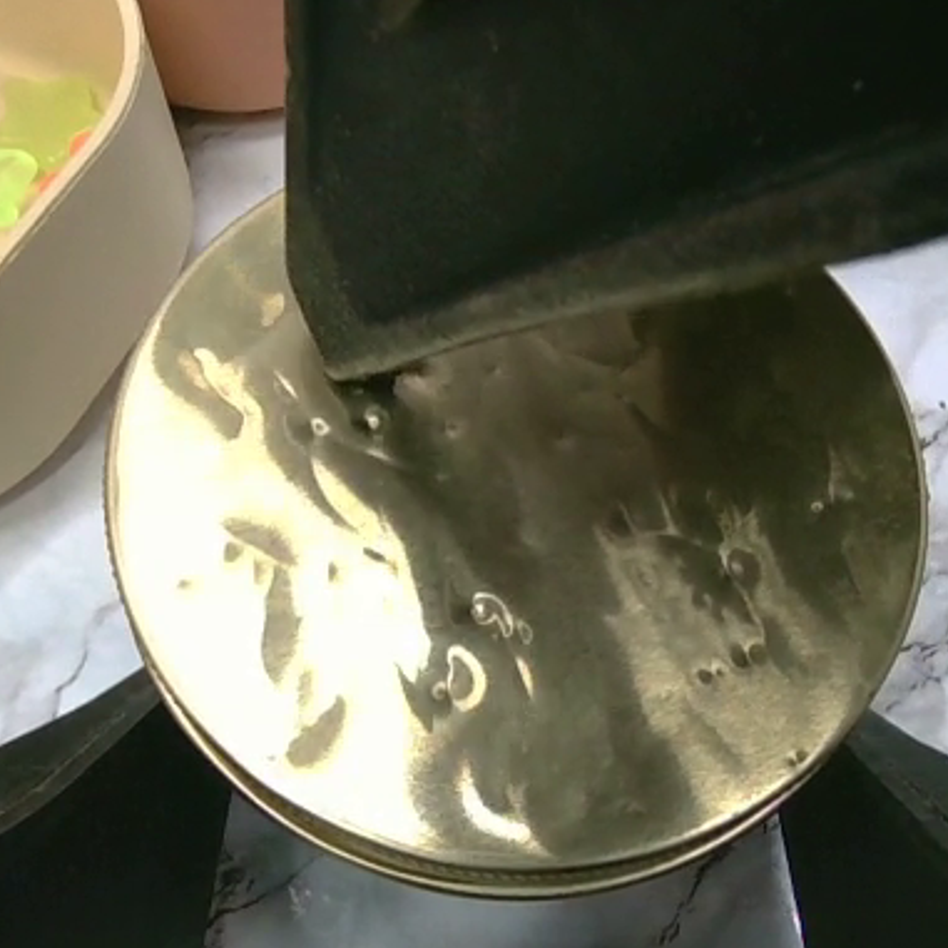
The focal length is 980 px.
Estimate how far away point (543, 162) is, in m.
0.061
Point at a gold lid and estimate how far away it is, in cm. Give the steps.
Position in the image: (521, 610)
Endpoints: (110, 508), (906, 618)
Apparent span = √((906 − 110)² + (618 − 508)²) = 804 px
True span ≈ 7.7 cm
Distance = focal length × true span ÷ apparent span = 980 × 7.7 ÷ 804 = 9.4 cm
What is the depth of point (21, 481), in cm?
16.0
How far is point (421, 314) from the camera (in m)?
0.080
